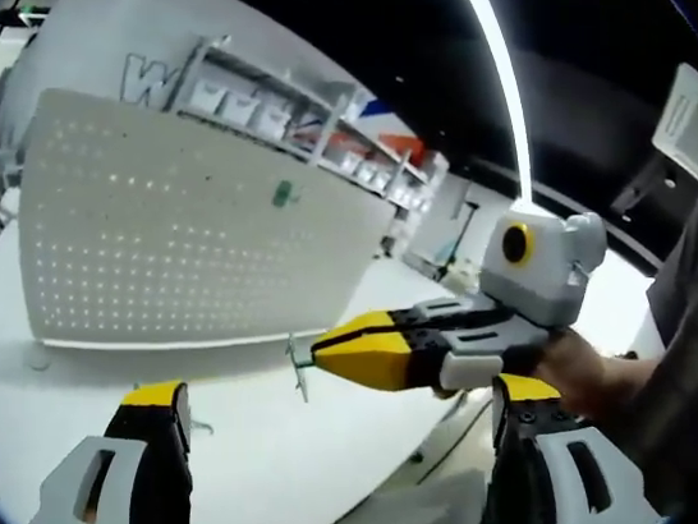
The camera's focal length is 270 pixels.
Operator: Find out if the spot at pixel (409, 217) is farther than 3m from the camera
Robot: yes
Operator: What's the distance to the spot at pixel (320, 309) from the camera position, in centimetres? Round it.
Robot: 64cm
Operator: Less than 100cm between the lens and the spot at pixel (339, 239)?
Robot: yes
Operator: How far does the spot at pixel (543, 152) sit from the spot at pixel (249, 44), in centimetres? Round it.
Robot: 404cm
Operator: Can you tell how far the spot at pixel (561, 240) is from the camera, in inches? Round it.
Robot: 5in
